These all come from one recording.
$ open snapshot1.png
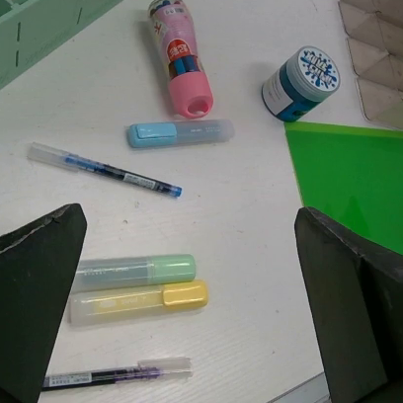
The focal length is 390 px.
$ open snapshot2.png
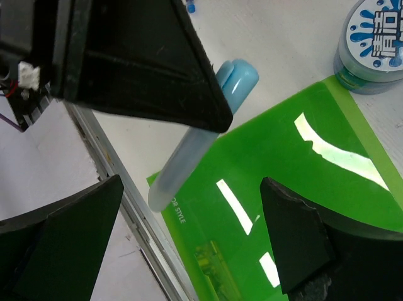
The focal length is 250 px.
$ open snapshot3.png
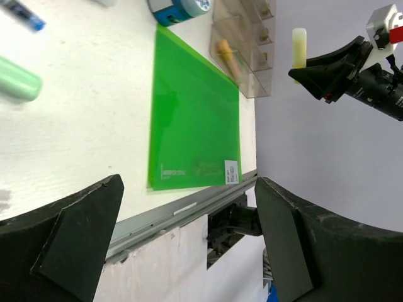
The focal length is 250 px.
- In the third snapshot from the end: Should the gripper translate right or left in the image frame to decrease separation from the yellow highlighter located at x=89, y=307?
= left
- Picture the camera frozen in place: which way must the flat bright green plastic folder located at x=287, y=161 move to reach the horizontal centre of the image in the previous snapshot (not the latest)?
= left
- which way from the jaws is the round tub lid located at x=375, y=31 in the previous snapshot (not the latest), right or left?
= right
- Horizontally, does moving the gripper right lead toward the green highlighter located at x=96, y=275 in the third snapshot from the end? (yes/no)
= no
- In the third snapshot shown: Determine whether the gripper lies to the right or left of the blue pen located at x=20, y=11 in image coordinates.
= right
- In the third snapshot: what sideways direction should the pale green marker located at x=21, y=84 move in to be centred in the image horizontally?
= right
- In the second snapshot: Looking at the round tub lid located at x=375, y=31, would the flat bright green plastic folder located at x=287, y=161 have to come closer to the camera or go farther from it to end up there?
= closer
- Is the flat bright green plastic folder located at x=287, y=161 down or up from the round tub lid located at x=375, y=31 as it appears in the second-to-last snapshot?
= down
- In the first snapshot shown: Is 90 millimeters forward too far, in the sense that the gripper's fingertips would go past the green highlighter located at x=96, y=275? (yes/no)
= yes
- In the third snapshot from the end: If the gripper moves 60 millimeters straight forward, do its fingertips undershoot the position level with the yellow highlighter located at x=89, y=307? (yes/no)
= no
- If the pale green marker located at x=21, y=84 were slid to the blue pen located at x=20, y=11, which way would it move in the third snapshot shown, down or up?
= up
